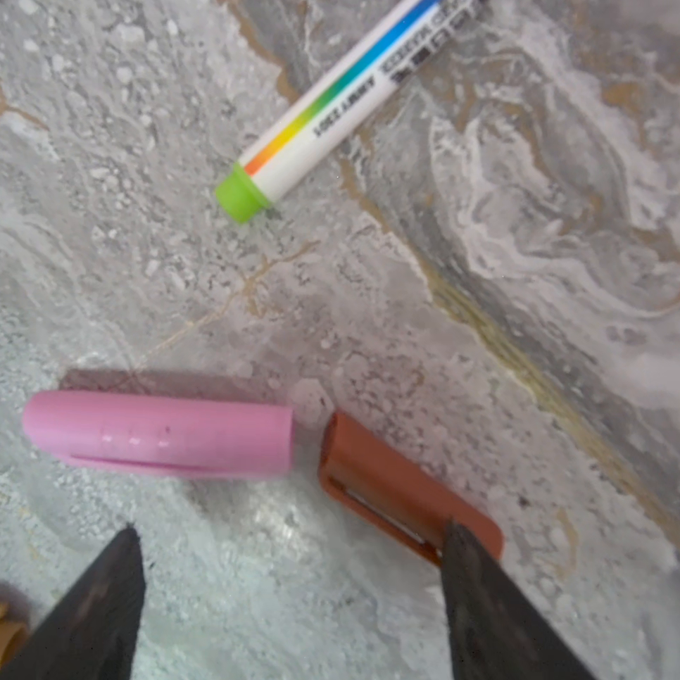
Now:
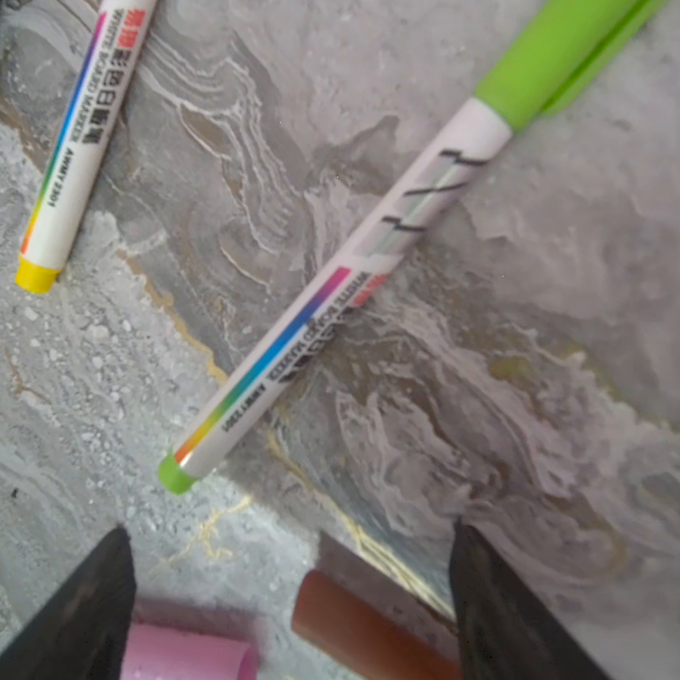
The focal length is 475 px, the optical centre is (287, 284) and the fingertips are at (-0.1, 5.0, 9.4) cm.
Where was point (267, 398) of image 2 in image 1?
[373, 98]
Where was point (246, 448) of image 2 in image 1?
[314, 184]
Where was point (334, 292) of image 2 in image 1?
out of view
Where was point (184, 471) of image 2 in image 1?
[256, 187]
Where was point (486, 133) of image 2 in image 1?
out of view
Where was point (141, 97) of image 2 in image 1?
out of view
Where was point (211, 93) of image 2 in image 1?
out of view
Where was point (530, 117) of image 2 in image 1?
out of view
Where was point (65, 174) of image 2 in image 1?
out of view
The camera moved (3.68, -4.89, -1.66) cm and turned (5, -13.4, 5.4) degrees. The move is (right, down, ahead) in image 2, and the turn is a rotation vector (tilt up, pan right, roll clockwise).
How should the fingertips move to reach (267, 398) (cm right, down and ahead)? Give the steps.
Match in image 1: (373, 98)
Lens distortion: small
Corrected for the turn = (373, 98) rotated by (-5, 13.4, -5.4) degrees = (473, 121)
Parallax in y = 121 − 398 = -277 px
Pixels from centre = 121 − 284 = -163 px
Depth = (focal length × move down − pixels from centre × move ahead) / parallax = (475 × (-4.89) − (-163) × (-1.66)) / (-277) = (-2322.75 − 270.58) / (-277) = -2593.33 / (-277) = 9.4 cm
Right of the camera = (x − centre x) × depth / focal length = (267 − 287) × 9.4 / 475 = -0.4 cm
Down from the camera = (y − centre y) × depth / focal length = (398 − 284) × 9.4 / 475 = 2.3 cm
From the fingertips = (right, down, depth) − fingertips = (-0.4, 2.3, 9.4) − (-0.1, 5.0, 9.4) = (-0.3, -2.7, 0.0) cm
Between the fingers? no
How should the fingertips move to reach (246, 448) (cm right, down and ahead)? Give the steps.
Match in image 1: (314, 184)
Lens distortion: small
Corrected for the turn = (314, 184) rotated by (-5, 13.4, -5.4) degrees = (420, 216)
Parallax in y = 216 − 448 = -232 px
Pixels from centre = 216 − 284 = -68 px
Depth = (focal length × move down − pixels from centre × move ahead) / parallax = (475 × (-4.89) − (-68) × (-1.66)) / (-232) = (-2322.75 − 112.88) / (-232) = -2435.63 / (-232) = 10.5 cm
Right of the camera ≈ -0.9 cm
Down from the camera ≈ 3.4 cm
From the fingertips = (right, down, depth) − fingertips = (-0.9, 3.4, 10.5) − (-0.1, 5.0, 9.4) = (-0.8, -1.6, 1.1) cm
Between the fingers? no
